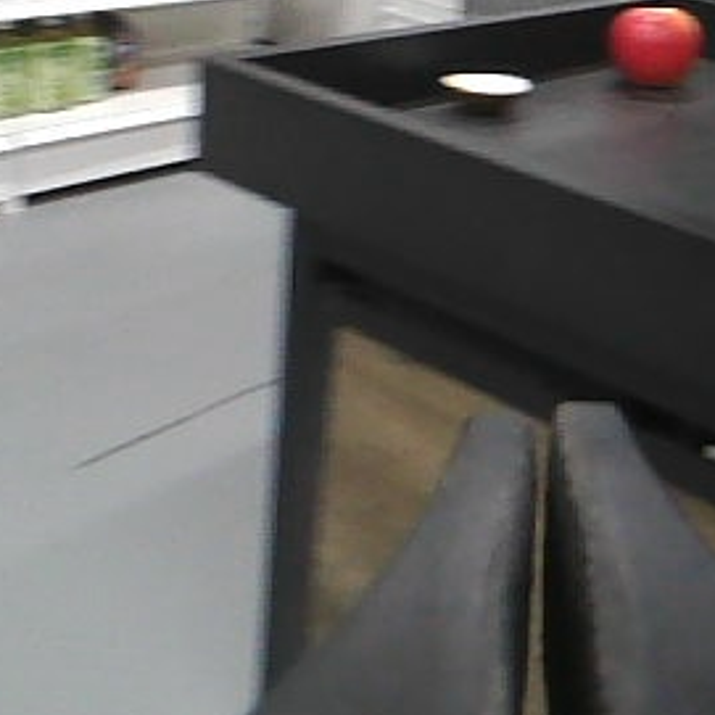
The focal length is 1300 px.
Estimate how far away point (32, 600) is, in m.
1.526
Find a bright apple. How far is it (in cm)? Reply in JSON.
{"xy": [652, 43], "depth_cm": 136.5}
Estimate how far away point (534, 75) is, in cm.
139.3
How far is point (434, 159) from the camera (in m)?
0.923
